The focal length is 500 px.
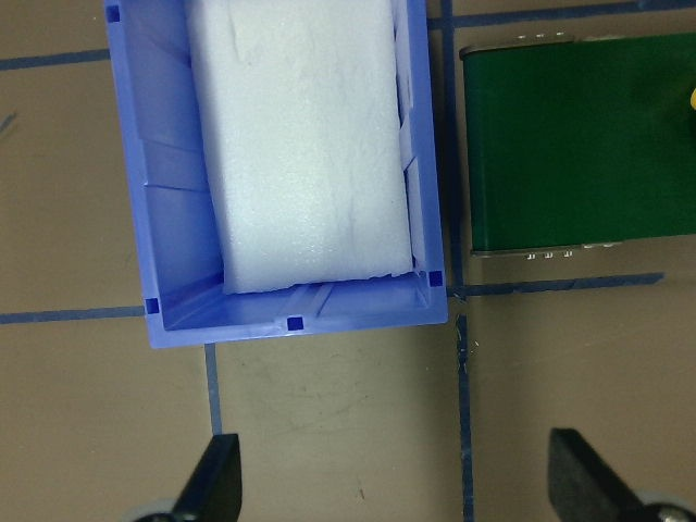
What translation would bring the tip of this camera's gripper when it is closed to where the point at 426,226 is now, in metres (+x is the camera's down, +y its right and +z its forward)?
(-0.081, 0.036, 0.165)

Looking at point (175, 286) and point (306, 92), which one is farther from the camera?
point (306, 92)

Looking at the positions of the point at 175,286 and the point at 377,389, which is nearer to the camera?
the point at 175,286

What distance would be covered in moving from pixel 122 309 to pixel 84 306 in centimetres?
3.8

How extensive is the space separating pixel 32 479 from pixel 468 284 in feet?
1.57

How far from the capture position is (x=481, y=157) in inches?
15.10

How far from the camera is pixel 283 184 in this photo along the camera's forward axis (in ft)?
1.42

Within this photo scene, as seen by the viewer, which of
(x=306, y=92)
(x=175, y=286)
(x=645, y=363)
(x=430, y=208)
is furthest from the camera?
(x=645, y=363)

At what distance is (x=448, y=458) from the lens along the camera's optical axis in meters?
0.48

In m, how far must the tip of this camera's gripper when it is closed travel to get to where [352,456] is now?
0.35

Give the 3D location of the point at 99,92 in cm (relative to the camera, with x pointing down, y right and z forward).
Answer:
(-15.7, -23.2, 46.4)

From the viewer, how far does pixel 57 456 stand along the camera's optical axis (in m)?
0.51

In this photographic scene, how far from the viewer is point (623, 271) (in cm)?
45.6

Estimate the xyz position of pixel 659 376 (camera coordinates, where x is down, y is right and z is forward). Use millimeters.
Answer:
(105, 285, 464)

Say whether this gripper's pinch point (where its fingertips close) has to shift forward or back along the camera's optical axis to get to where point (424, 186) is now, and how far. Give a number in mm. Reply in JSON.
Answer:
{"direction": "forward", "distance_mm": 162}

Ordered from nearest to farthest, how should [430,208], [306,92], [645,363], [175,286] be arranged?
1. [430,208]
2. [175,286]
3. [306,92]
4. [645,363]

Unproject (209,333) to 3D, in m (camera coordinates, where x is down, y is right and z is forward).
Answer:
(0.047, -0.095, 0.338)

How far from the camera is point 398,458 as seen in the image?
486 millimetres

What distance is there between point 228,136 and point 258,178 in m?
0.04

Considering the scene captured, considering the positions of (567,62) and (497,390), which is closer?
(567,62)

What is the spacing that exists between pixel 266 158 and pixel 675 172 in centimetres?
32.0

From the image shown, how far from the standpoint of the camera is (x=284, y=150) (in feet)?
1.41

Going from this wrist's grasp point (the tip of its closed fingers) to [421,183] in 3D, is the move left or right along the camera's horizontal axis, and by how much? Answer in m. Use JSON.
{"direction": "right", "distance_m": 0.033}

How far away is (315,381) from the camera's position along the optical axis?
48.2 cm

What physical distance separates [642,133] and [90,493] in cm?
59.7

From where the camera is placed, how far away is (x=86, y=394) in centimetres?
49.7

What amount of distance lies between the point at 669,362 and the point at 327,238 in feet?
1.09
